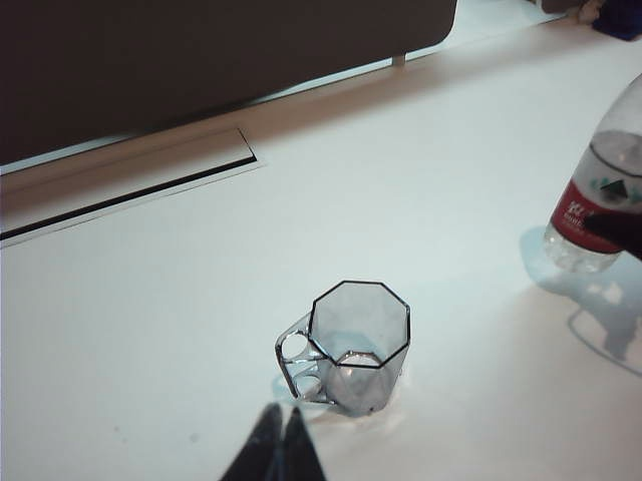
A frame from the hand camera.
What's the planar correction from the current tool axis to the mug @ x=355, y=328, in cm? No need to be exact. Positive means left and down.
(-3, 20)
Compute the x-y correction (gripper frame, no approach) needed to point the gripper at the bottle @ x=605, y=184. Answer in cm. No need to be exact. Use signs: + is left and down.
(-23, 6)
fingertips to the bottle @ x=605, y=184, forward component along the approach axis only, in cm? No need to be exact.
28
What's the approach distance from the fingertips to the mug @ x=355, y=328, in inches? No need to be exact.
11
